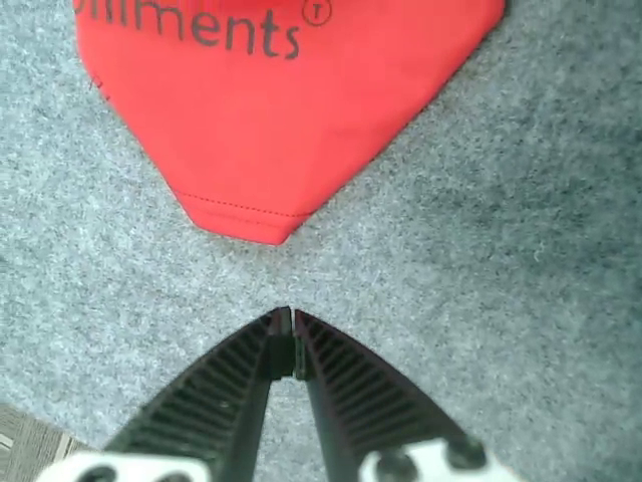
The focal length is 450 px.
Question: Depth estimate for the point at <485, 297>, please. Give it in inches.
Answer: approximately 7.7 in

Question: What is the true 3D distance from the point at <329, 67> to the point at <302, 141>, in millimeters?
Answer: approximately 30 mm

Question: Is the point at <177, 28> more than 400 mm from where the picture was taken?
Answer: no

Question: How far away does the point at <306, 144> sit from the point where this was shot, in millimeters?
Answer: approximately 184 mm

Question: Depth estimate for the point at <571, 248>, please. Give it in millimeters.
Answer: approximately 187 mm

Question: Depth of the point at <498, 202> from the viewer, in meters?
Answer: approximately 0.189 m

